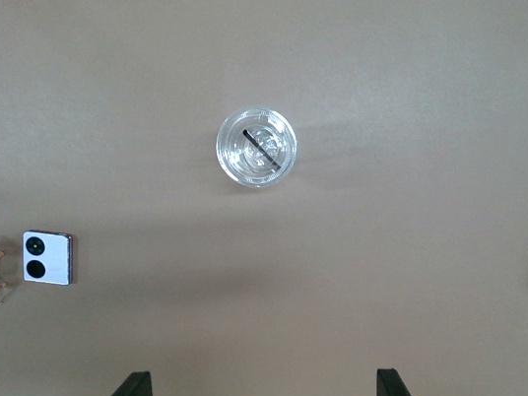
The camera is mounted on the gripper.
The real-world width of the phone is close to 83 mm.
